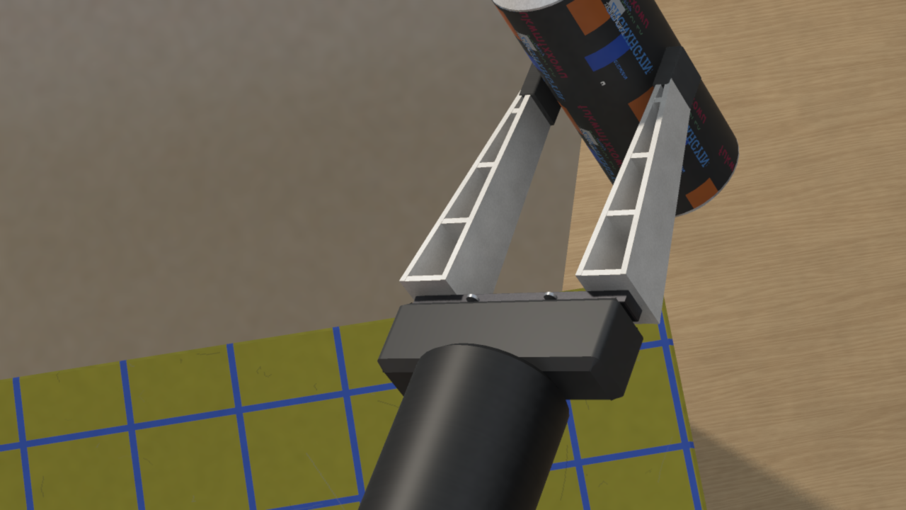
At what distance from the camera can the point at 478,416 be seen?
2.875ft

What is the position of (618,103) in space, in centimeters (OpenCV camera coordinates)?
(6.4, -5.9, 97.5)

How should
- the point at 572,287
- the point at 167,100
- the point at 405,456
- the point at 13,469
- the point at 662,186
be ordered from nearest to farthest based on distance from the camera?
the point at 405,456
the point at 662,186
the point at 13,469
the point at 167,100
the point at 572,287

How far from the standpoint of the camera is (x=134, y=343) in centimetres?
188.4

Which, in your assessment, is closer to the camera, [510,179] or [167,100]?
[510,179]

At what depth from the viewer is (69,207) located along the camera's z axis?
1.601 metres

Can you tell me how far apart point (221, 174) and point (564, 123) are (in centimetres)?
22.0

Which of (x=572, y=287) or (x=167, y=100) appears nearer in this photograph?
(x=167, y=100)

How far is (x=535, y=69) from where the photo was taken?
1.005 meters

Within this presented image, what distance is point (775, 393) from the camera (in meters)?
2.106

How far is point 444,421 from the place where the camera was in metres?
0.876

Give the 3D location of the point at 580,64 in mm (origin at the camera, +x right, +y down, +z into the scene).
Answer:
(49, -73, 961)

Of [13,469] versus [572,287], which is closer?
[13,469]

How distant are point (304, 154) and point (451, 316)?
2.170 ft

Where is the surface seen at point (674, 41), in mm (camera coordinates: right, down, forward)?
(87, -84, 985)

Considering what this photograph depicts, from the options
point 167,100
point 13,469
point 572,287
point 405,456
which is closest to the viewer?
point 405,456

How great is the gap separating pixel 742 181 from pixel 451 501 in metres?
1.341

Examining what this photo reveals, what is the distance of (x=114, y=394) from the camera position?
49.62 inches

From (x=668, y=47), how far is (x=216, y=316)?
92.6 cm

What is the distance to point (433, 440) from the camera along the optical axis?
87.2 centimetres

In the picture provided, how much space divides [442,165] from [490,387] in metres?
0.765

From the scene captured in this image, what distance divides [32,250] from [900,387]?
798mm

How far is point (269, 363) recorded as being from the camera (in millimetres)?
1265
